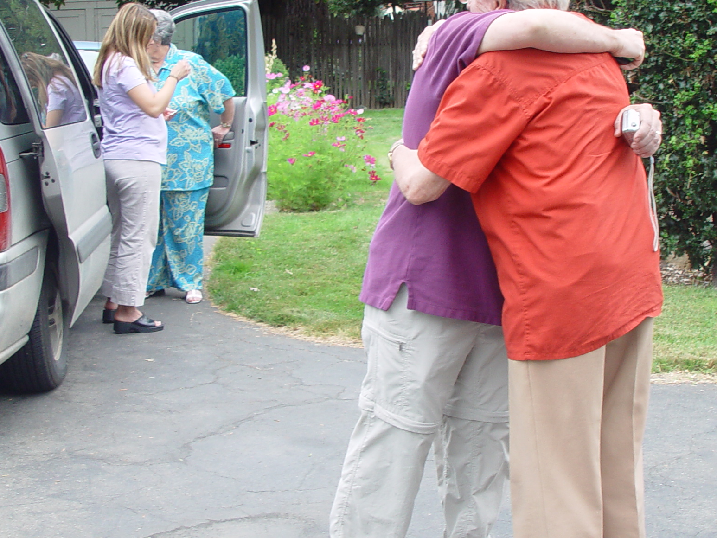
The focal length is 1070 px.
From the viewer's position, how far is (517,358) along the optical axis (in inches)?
97.4

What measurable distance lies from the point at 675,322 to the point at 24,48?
144 inches

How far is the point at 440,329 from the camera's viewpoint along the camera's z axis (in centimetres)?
265

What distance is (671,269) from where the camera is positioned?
7.57m

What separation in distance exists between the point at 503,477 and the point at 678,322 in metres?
3.30

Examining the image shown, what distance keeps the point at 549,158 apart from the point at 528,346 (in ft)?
1.41

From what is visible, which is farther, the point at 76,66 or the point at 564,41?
the point at 76,66

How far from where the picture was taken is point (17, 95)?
460 cm

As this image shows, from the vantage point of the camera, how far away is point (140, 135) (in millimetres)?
5905

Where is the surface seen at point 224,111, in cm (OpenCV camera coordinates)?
(-84, -99, 672)

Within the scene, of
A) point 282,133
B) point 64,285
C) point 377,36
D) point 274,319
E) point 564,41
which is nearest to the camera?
point 564,41

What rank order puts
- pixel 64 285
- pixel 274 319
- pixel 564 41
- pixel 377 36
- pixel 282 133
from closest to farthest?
1. pixel 564 41
2. pixel 64 285
3. pixel 274 319
4. pixel 282 133
5. pixel 377 36

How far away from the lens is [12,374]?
481 cm

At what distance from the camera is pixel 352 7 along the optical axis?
2418 centimetres

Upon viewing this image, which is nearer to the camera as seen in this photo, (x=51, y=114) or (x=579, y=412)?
(x=579, y=412)

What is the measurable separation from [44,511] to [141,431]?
82 cm

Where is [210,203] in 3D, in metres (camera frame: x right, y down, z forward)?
(-0.98, -0.43, 7.08)

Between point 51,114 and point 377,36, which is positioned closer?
point 51,114

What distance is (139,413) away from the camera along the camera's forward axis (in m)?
4.68

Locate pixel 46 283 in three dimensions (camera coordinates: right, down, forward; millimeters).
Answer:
(-1379, 61, 4785)

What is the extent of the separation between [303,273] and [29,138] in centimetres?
324

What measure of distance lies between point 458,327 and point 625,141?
61cm

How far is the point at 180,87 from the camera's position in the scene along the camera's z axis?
6331 mm
